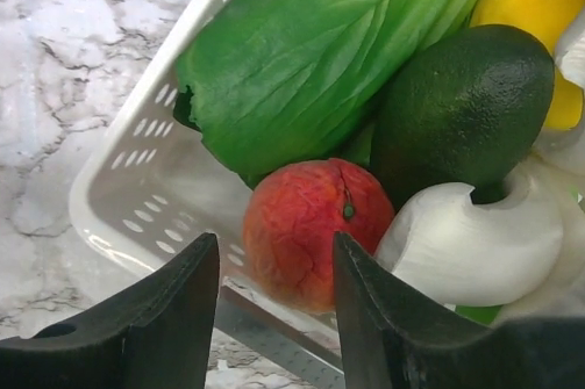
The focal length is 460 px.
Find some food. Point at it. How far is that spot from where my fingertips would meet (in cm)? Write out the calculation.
Where the fingertips would meet: pixel (273, 245), depth: about 14.9 cm
Food: pixel (308, 200), depth: about 16.8 cm
Forward = object depth - fingertip depth = 16.8 - 14.9 = 1.9 cm
Right of the fingertips: about 1.2 cm
Down from the fingertips: about -1.4 cm
Distance = sqrt(forward^2 + right^2 + down^2) = sqrt(1.9^2 + 1.2^2 + (-1.4)^2) = 2.6 cm
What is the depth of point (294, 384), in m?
0.262
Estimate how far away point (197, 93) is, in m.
0.154
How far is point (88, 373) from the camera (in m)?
0.051
